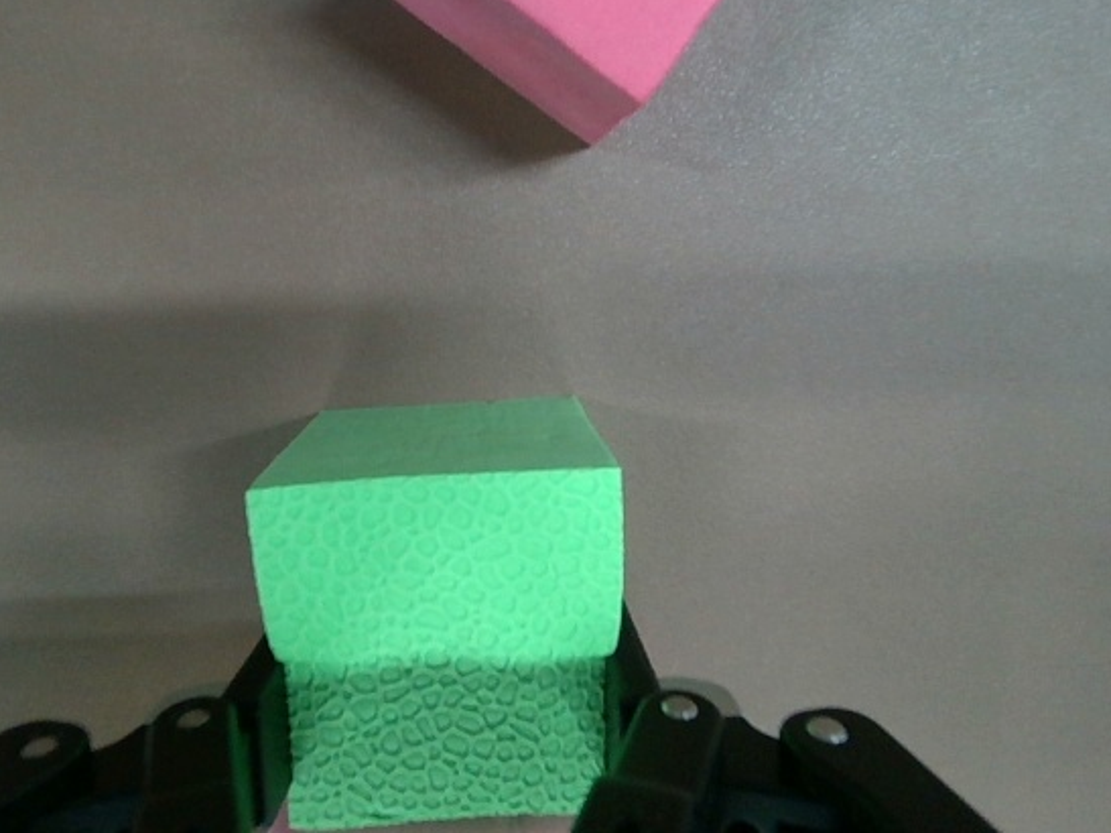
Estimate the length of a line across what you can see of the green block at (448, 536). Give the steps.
Physical size ≈ 6.0 cm
Endpoints: (253, 548), (622, 526)
Apparent size = sqrt((622 - 253)^2 + (548 - 526)^2) = 370 px
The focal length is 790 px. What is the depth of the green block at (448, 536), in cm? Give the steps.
Depth = focal length * physical size / apparent size = 790 * 6.0 / 370 = 12.8 cm
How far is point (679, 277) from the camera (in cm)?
17.8
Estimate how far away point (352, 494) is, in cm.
12.5
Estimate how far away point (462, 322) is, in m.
0.177
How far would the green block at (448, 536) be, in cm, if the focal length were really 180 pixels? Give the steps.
Depth = focal length * physical size / apparent size = 180 * 6.0 / 370 = 2.9 cm
